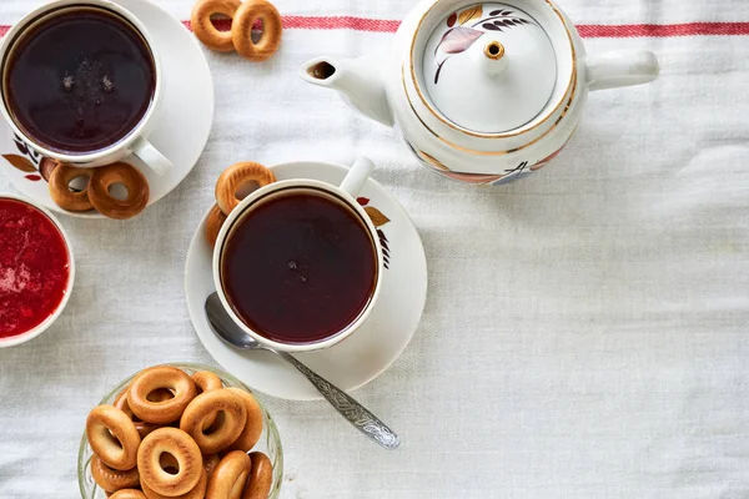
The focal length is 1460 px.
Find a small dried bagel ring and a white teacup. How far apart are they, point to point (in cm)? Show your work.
Small dried bagel ring: at (152, 386), depth ≈ 81.0 cm
White teacup: at (330, 192), depth ≈ 82.1 cm
Difference across the image ≈ 14.6 cm
Depth difference = 82.1 - 81.0 = 1.1 cm
Straight-line distance = √(difference across the image² + depth difference²) = √(14.6² + 1.1²) = 14.6 cm
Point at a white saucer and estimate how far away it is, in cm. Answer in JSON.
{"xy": [360, 344], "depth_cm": 87.4}
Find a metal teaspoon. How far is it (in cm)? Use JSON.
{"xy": [320, 382], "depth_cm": 85.7}
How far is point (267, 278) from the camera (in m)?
0.823
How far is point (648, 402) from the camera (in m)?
0.910
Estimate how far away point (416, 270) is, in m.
0.876
